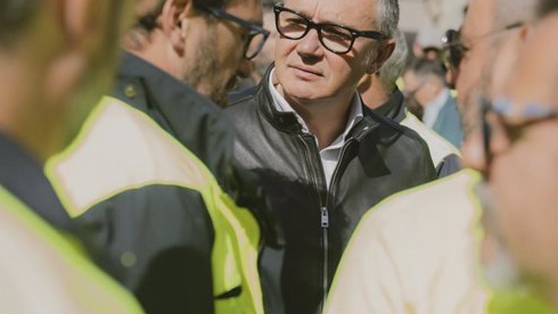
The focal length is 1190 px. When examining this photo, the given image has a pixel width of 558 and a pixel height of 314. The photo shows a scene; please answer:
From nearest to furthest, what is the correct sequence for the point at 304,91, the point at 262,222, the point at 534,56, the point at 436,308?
the point at 534,56
the point at 436,308
the point at 262,222
the point at 304,91

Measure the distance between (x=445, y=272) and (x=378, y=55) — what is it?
229 centimetres

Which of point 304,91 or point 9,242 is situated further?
point 304,91

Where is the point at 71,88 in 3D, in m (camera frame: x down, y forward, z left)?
(-0.07, 1.28, 0.22)

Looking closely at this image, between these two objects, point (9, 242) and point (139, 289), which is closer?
point (9, 242)

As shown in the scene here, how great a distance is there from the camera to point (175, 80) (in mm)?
2649

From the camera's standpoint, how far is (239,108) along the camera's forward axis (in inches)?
161

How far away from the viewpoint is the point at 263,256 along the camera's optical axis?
3.66 metres

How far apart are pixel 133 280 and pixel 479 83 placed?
80 centimetres

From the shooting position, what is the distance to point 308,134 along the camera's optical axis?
3930 millimetres

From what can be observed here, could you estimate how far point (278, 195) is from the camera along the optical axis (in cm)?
384

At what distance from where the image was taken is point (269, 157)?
12.9ft

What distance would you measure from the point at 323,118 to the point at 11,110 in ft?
9.52

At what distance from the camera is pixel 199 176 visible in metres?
2.47

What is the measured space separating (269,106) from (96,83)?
8.74ft

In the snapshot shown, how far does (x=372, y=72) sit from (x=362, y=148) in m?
0.40

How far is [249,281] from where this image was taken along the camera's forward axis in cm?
280

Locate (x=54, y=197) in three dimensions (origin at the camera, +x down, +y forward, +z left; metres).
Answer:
(0.04, 1.30, 0.24)

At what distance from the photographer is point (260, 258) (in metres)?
3.64

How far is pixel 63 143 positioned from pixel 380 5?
2.97 metres

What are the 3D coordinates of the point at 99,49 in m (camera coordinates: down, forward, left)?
(-0.12, 1.30, 0.20)

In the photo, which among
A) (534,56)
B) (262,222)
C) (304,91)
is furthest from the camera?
(304,91)
